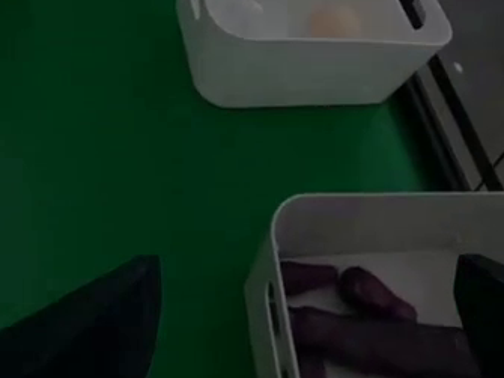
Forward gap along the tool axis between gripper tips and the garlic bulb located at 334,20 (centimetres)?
37.8 cm more.
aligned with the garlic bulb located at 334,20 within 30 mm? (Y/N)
N.
